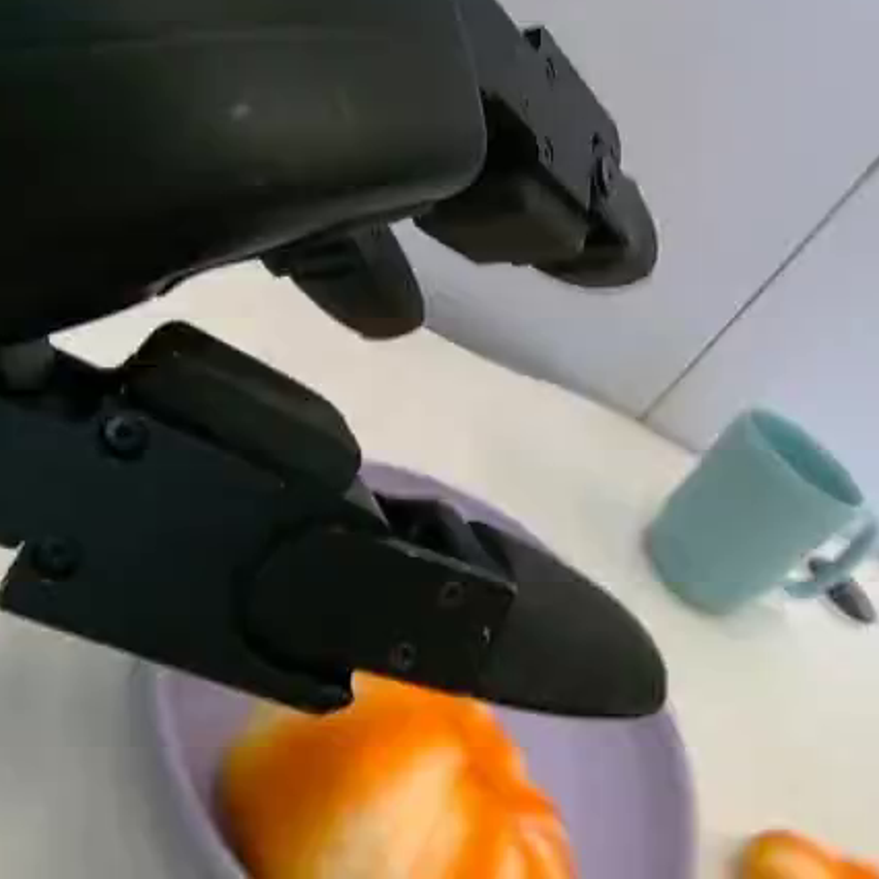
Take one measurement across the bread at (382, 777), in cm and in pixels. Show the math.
True size ≈ 8.7 cm
Opposite edges: (221, 777), (527, 777)
Apparent size = 527 − 221 = 306 px
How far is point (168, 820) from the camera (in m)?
0.219
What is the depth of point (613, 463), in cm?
55.0
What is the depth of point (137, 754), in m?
0.228
